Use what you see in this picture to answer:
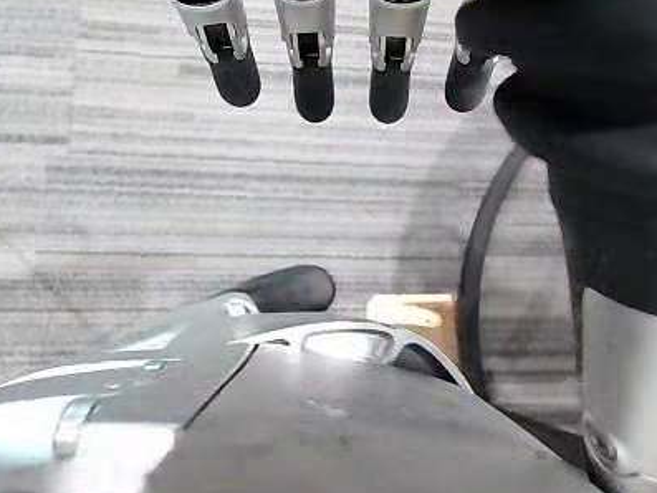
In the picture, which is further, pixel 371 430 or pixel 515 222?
pixel 515 222

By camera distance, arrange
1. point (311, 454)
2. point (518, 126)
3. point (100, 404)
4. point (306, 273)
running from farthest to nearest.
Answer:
1. point (306, 273)
2. point (100, 404)
3. point (311, 454)
4. point (518, 126)

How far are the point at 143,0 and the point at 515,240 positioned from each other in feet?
1.724

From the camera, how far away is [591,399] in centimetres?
8.0

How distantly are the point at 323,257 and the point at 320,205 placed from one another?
0.059 m

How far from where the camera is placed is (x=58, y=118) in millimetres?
581

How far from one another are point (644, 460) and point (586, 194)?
0.154ft

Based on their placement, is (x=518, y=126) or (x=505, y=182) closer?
(x=518, y=126)

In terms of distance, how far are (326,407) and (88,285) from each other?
0.509 m

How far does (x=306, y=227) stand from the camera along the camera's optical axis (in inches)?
22.12

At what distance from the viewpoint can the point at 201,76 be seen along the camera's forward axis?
59.0 centimetres

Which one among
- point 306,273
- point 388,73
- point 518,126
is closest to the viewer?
point 518,126

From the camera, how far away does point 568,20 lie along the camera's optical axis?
5.0 centimetres

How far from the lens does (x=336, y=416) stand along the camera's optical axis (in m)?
0.111

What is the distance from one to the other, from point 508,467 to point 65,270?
565 millimetres

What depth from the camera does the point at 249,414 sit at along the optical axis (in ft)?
0.386

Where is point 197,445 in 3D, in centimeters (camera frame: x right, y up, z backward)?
(-2.7, -4.1, -10.6)

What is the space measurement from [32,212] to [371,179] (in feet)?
1.215

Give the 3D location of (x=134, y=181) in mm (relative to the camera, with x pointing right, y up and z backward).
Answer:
(-213, 73, -571)

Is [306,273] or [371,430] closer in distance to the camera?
[371,430]

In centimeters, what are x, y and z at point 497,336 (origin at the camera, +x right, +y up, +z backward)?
(19.8, -10.5, -57.3)

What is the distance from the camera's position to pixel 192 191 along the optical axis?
569 millimetres

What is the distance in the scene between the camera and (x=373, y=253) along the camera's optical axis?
56.0 centimetres
